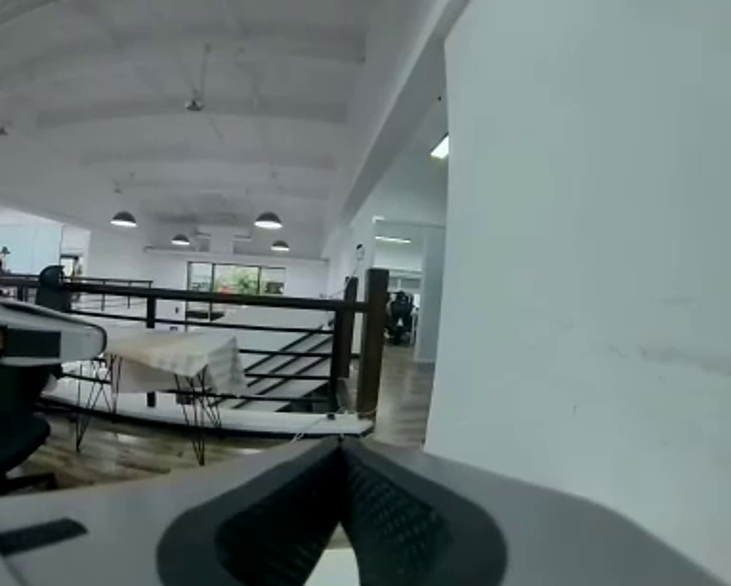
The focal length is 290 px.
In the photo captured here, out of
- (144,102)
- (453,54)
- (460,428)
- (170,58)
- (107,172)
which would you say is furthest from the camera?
(107,172)

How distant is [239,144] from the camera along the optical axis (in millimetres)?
4599

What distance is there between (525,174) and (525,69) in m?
0.269

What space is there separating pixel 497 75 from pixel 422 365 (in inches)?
173.17

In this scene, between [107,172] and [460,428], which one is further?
[107,172]

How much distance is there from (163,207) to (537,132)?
6.062 metres

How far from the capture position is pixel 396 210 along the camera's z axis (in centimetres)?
481.1

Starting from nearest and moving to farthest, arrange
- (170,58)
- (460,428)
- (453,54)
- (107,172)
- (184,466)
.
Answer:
1. (460,428)
2. (453,54)
3. (184,466)
4. (170,58)
5. (107,172)

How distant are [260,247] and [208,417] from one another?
3.821 meters

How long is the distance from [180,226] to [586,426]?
6.043m

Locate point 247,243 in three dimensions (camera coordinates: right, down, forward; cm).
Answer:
(-221.5, -94.5, 512.2)

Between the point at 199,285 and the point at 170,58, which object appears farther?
the point at 199,285

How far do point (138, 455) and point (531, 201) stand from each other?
7.536 ft

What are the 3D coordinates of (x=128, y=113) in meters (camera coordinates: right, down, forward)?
(-3.625, -2.849, 3.242)

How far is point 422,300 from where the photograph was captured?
16.367 ft

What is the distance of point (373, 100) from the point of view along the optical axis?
6.791 feet

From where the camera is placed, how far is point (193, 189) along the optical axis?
471.8 centimetres

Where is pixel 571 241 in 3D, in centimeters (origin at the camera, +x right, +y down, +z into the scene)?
(37.2, -9.3, 46.4)

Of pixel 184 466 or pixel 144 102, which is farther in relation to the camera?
pixel 144 102

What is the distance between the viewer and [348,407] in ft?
8.593

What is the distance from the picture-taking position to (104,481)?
3.386ft

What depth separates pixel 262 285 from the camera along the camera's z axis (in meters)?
5.143

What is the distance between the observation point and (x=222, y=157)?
480.2 centimetres
